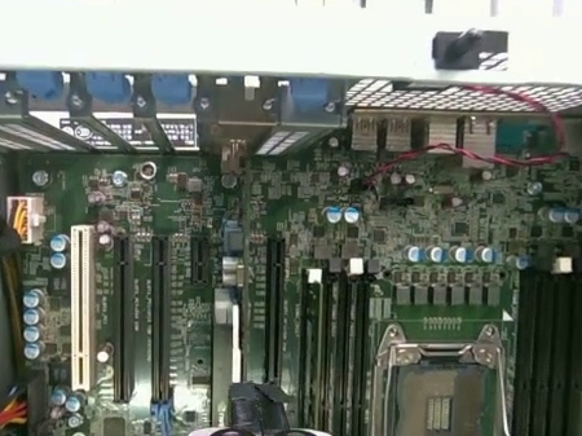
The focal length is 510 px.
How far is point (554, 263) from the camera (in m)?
0.265
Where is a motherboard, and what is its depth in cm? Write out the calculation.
Pixel: (188, 273)
Opposite edges: (24, 293), (518, 300)
Size in pixels = √((518 - 24)² + (300 - 293)²) = 494 px
Actual size ≈ 26.7 cm
Distance = focal length × actual size / size in pixels = 510 × 26.7 / 494 = 27.6 cm
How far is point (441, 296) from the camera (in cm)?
27.2
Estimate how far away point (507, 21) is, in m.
0.124
